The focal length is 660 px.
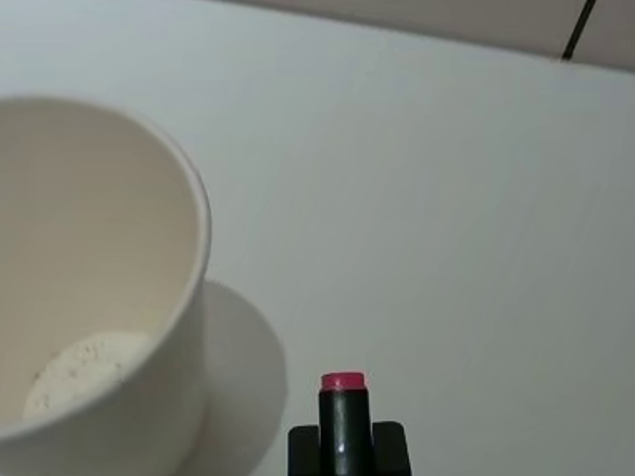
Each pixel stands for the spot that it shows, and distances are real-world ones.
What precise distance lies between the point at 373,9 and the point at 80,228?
214 millimetres

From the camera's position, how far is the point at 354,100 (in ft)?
1.06

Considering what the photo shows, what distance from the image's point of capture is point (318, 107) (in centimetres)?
31.9

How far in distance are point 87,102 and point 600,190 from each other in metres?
0.23

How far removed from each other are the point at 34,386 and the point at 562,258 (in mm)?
215

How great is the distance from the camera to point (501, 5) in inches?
12.85

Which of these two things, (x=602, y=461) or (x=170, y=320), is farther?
(x=602, y=461)

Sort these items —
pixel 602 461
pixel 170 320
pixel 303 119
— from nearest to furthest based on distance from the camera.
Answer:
pixel 170 320 → pixel 602 461 → pixel 303 119

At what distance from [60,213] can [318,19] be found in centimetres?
21.3

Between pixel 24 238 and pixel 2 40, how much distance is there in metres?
0.19

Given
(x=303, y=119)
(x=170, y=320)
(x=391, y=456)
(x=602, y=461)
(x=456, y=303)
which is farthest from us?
(x=303, y=119)

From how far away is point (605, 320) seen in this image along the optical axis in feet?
0.86

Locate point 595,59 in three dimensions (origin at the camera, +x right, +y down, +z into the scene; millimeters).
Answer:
(146, -94, 341)

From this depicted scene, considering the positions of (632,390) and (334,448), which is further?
(632,390)

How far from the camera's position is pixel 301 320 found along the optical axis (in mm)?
257

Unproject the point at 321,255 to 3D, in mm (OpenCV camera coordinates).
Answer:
(2, 7, 274)

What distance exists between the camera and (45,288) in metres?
0.21

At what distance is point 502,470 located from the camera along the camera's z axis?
229 mm

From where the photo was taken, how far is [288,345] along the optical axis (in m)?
0.25

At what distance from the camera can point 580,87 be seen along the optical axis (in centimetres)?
33.3

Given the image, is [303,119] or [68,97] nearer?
[68,97]

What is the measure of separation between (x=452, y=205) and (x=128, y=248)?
0.15 m

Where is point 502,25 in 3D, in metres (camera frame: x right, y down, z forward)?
(0.096, -0.109, 0.336)
